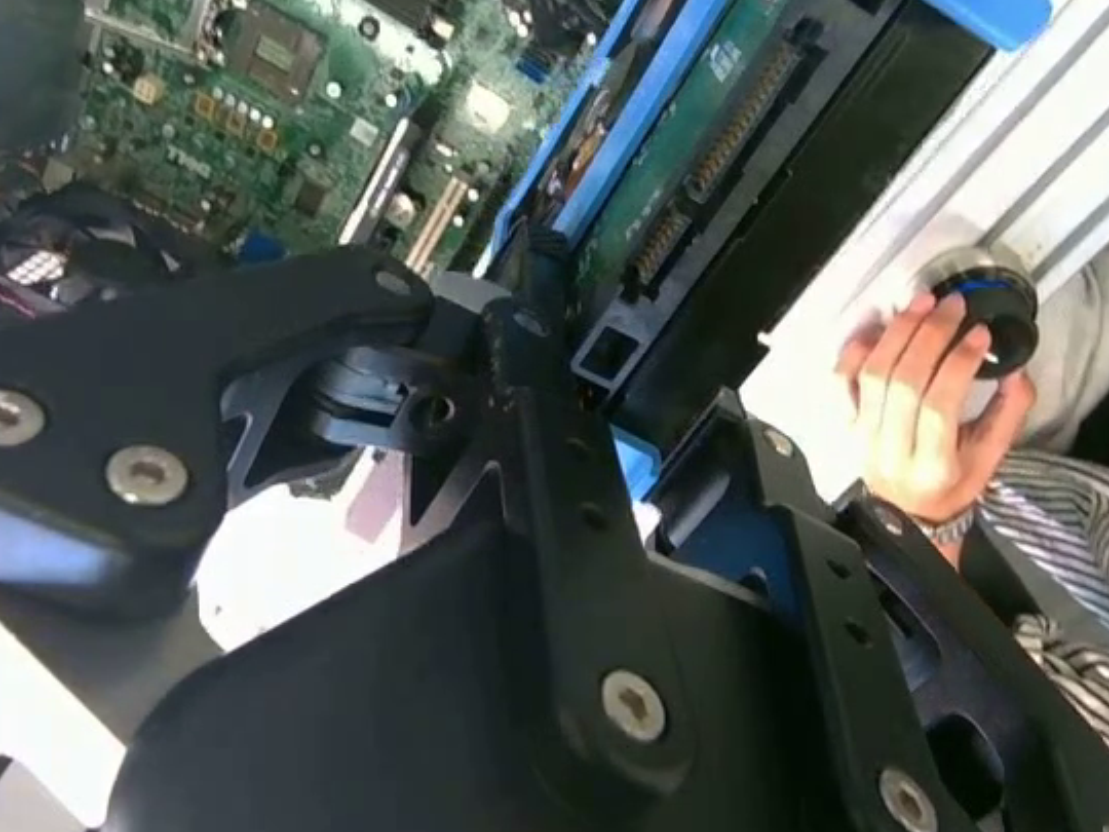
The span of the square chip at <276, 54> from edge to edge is 44 millimetres.
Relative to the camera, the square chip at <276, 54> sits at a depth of 427 millimetres.
